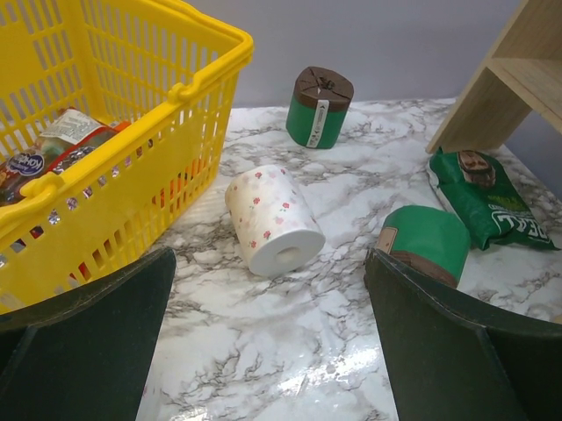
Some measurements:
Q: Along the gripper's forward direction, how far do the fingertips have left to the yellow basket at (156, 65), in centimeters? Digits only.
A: 39.9
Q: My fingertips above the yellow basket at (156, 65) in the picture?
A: no
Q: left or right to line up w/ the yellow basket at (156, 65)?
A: left
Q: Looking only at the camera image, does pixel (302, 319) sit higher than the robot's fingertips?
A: no
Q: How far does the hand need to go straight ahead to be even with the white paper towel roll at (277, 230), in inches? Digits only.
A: 6.7
